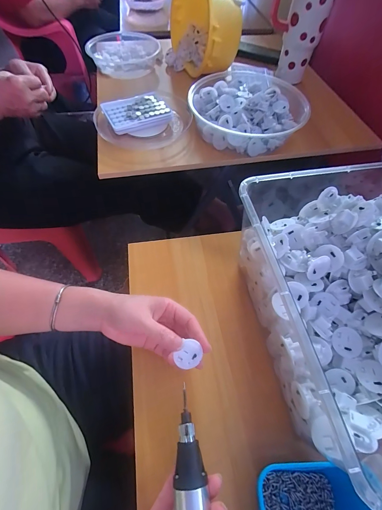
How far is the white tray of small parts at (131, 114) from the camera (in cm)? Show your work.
Endpoints: (107, 120), (169, 107)
Actual size ≈ 13.1 cm
Size in the image = √((169 - 107)² + (120 - 107)²) = 63 px
Focal length ≈ 250 px
Distance = focal length × actual size / size in the image = 250 × 13.1 / 63 = 52.0 cm
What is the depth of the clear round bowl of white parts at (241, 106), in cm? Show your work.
Endpoints: (190, 110), (311, 110)
Actual size ≈ 25.7 cm
Size in the image = 311 - 190 = 121 px
Distance = focal length × actual size / size in the image = 250 × 25.7 / 121 = 53.1 cm
